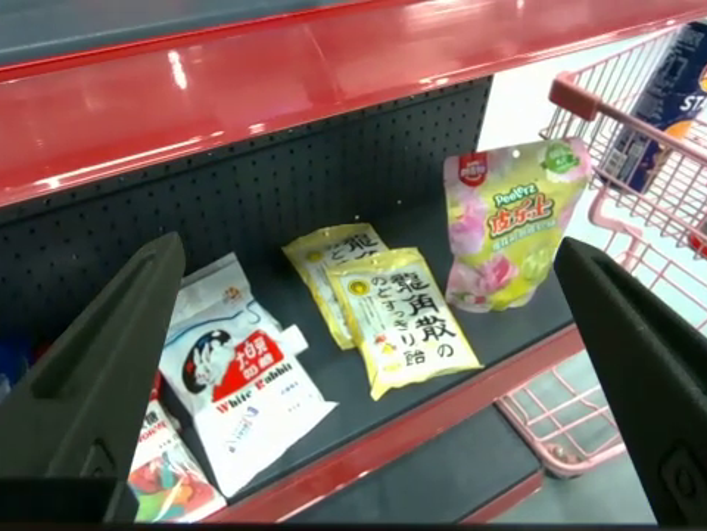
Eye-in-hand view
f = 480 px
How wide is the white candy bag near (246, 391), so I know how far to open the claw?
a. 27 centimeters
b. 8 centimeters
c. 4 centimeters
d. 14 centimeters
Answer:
d
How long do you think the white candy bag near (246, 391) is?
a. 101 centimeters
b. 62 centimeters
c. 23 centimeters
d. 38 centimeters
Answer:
c
